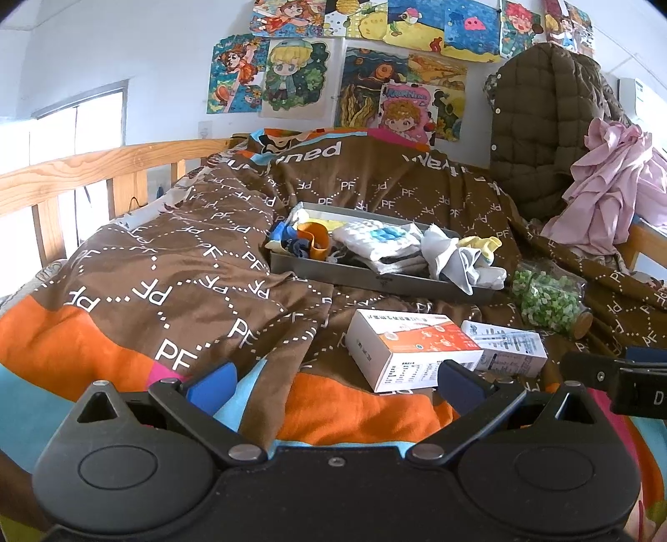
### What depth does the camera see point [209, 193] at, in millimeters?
563mm

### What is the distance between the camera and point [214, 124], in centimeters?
113.0cm

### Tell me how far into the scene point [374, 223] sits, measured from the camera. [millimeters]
508mm

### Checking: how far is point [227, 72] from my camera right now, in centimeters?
102.9cm

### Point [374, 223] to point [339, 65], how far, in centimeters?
94.1cm

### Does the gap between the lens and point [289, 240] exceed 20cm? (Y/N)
Y

